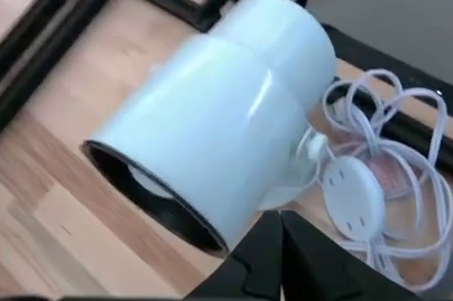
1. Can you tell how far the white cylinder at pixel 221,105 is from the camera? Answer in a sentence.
The estimated depth of the white cylinder at pixel 221,105 from the camera is 193mm.
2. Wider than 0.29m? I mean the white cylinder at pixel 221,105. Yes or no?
No
